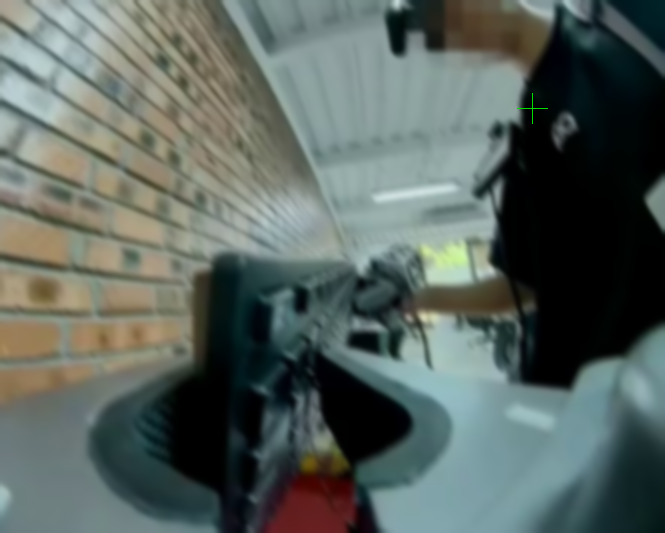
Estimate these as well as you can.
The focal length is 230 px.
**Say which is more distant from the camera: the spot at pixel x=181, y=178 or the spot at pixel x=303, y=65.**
The spot at pixel x=303, y=65.

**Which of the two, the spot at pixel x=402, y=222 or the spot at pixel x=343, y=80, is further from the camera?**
The spot at pixel x=402, y=222.

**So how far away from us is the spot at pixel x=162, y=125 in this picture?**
Approximately 34 cm.

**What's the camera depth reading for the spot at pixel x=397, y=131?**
Approximately 245 cm.

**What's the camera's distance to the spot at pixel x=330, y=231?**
Approximately 308 cm.

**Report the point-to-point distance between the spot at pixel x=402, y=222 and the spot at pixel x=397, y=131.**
Approximately 335 cm.

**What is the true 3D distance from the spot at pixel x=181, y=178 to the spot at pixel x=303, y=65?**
Approximately 172 cm.

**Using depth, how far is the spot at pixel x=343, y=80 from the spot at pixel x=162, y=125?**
Approximately 188 cm.

